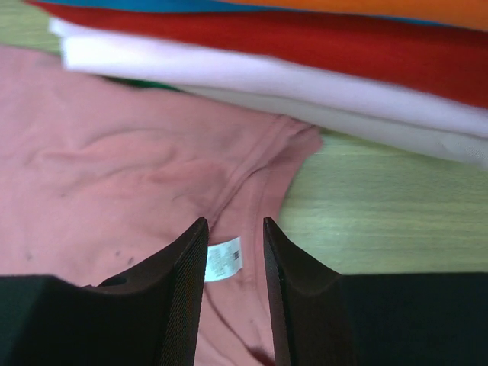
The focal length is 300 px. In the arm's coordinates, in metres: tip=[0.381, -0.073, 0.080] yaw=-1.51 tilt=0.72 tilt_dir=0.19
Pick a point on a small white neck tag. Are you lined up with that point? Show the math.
Small white neck tag: at (224, 257)
Where the gripper would land if lowered vertically: (247, 198)
Error right in the image: about -0.018 m
Error up in the image: about -0.043 m
Image right, in the arm's axes = (cos(yaw), sin(yaw)) = (cos(-1.51), sin(-1.51)) = (0.061, -0.998)
Image up, in the arm's axes = (-sin(yaw), cos(yaw)) = (0.998, 0.061)
Move = error right * image right + error up * image up = -0.018 * (0.061, -0.998) + (-0.043) * (0.998, 0.061) = (-0.044, 0.015) m
Goal = tip + move = (0.381, -0.073) + (-0.044, 0.015) = (0.337, -0.058) m
Length of the move = sqrt((-0.044)^2 + 0.015^2) = 0.046 m
Lined up (within 0.02 m)? 0.046 >= 0.02, so no
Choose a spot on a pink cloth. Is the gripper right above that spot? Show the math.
Pink cloth: at (110, 167)
Where the gripper would land if lowered vertically: (247, 198)
Error right in the image: about -0.098 m
Error up in the image: about 0.023 m
Image right, in the arm's axes = (cos(yaw), sin(yaw)) = (cos(-1.51), sin(-1.51)) = (0.061, -0.998)
Image up, in the arm's axes = (-sin(yaw), cos(yaw)) = (0.998, 0.061)
Move = error right * image right + error up * image up = -0.098 * (0.061, -0.998) + 0.023 * (0.998, 0.061) = (0.017, 0.099) m
Goal = tip + move = (0.381, -0.073) + (0.017, 0.099) = (0.398, 0.026) m
Length of the move = sqrt(0.017^2 + 0.099^2) = 0.100 m
Lined up (within 0.02 m)? 0.100 >= 0.02, so no
